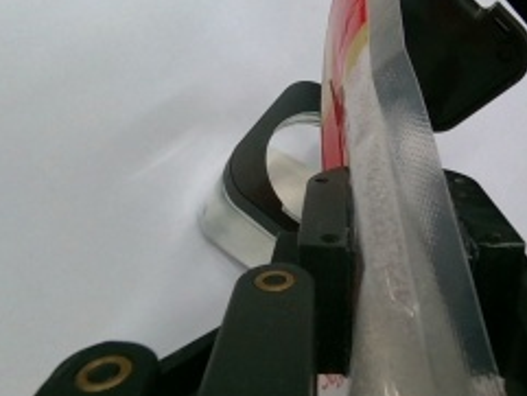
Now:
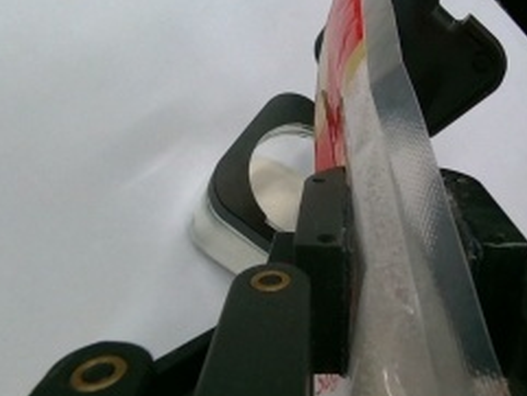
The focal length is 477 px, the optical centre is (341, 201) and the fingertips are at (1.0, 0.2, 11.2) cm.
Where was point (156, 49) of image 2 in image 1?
[170, 36]
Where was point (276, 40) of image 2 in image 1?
[291, 30]
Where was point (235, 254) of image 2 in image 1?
[248, 245]
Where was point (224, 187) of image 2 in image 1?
[240, 173]
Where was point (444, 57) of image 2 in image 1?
[467, 46]
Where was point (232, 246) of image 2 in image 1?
[246, 235]
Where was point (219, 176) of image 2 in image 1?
[236, 162]
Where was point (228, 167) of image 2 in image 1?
[245, 153]
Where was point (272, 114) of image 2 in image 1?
[288, 102]
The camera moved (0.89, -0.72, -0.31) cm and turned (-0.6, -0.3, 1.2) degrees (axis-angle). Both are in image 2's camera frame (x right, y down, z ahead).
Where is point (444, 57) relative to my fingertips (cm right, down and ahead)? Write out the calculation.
In image 1: (467, 46)
Lens distortion: small
Without the rotation = (467, 46) rotated by (0.6, 0.3, -1.2) degrees = (467, 38)
Disparity in x = 467 − 444 = 23 px
Pixels from centre = 467 − 341 = 126 px
Depth = (focal length × move right − pixels from centre × move ahead) / disparity = (477 × 0.89 − 126 × (-0.31)) / 23 = (424.53 − (-39.06)) / 23 = 463.59 / 23 = 20.2 cm
Right of the camera = (x − centre x) × depth / focal length = (444 − 341) × 20.2 / 477 = 4.4 cm
Down from the camera = (y − centre y) × depth / focal length = (57 − 201) × 20.2 / 477 = -6.1 cm
From the fingertips = (right, down, depth) − fingertips = (4.4, -6.1, 20.2) − (1.0, 0.2, 11.2) = (3.4, -6.3, 9.0) cm
Between the fingers? no
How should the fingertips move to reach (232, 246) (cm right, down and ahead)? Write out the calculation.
In image 1: (246, 235)
Lens distortion: small
Without the rotation = (246, 235) rotated by (0.6, 0.3, -1.2) degrees = (249, 232)
Disparity in x = 249 − 232 = 17 px
Pixels from centre = 249 − 341 = -92 px
Depth = (focal length × move right − pixels from centre × move ahead) / disparity = (477 × 0.89 − (-92) × (-0.31)) / 17 = (424.53 − 28.52) / 17 = 396.01 / 17 = 23.3 cm
Right of the camera = (x − centre x) × depth / focal length = (232 − 341) × 23.3 / 477 = -5.3 cm
Down from the camera = (y − centre y) × depth / focal length = (246 − 201) × 23.3 / 477 = 2.2 cm
From the fingertips = (right, down, depth) − fingertips = (-5.3, 2.2, 23.3) − (1.0, 0.2, 11.2) = (-6.3, 2.0, 12.1) cm
Between the fingers? no
